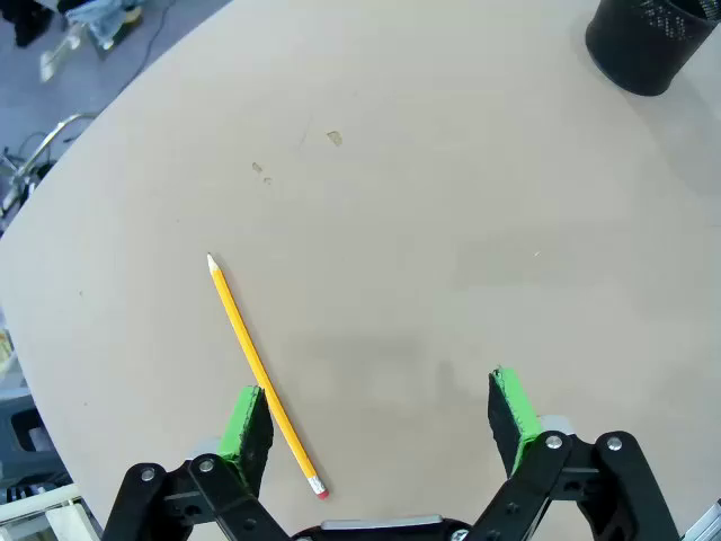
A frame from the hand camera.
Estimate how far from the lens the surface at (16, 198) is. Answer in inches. approximately 59 in
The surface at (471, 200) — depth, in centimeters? approximately 25 cm
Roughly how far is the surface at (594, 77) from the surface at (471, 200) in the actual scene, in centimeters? approximately 14 cm
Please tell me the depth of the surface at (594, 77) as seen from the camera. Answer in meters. approximately 0.24 m
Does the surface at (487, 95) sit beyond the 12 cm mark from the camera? yep
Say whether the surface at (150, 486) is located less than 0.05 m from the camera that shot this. nope
